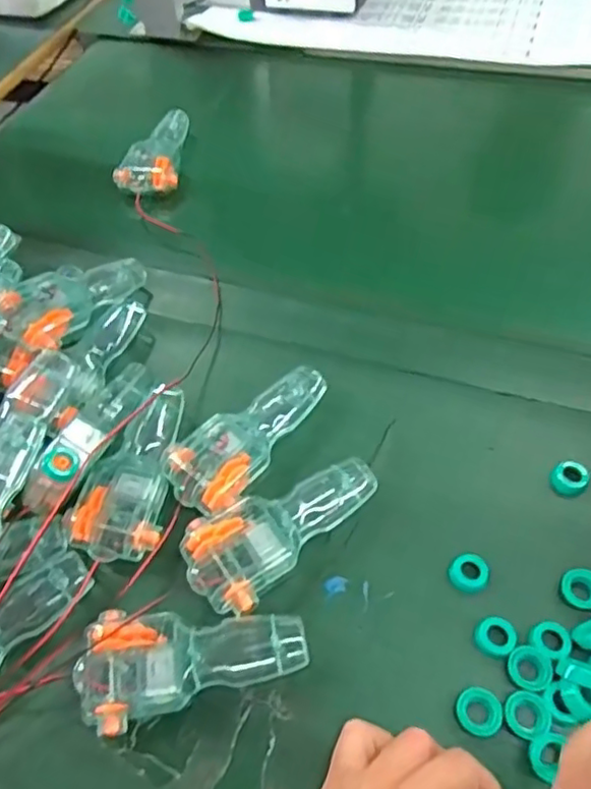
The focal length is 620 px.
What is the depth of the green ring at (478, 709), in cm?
32.7
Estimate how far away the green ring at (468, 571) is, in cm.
36.9
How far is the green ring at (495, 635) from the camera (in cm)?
34.7
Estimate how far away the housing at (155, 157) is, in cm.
63.1
